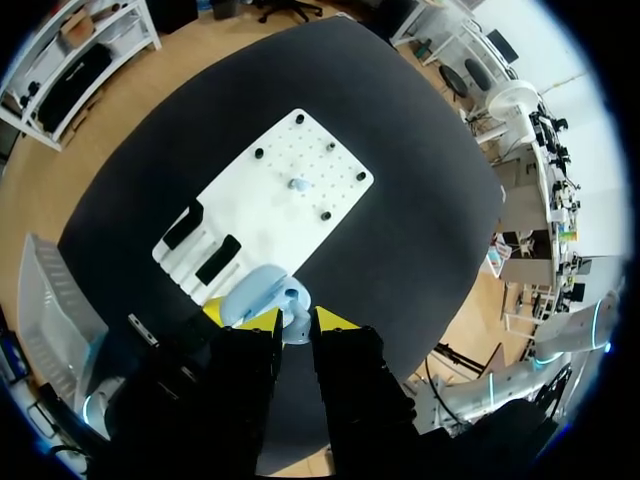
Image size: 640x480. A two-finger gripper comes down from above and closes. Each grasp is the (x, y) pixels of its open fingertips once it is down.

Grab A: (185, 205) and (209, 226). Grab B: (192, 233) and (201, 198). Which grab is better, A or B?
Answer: A

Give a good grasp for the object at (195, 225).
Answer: [[177, 214], [198, 238]]

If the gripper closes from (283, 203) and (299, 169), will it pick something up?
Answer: Yes

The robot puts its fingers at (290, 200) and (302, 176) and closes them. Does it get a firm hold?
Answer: Yes

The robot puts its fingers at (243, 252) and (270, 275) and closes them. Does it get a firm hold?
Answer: No

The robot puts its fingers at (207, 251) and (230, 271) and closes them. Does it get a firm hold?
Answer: Yes

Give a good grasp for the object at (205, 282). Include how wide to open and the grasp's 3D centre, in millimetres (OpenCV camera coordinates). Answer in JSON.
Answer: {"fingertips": [[208, 247], [233, 271]], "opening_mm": 43, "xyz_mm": [-104, 32, 241]}

